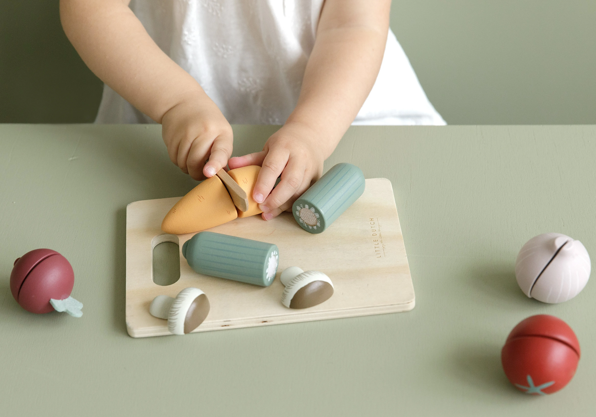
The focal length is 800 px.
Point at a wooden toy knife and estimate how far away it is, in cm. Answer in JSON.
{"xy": [234, 191], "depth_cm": 59.9}
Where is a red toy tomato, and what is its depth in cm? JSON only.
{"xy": [540, 355], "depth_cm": 49.2}
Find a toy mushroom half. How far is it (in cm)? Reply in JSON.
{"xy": [182, 310], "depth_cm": 54.1}
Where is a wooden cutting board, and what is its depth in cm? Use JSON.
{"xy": [328, 252], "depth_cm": 59.4}
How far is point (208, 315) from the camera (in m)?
0.558
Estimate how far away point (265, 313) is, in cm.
55.6
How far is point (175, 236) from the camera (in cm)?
61.7
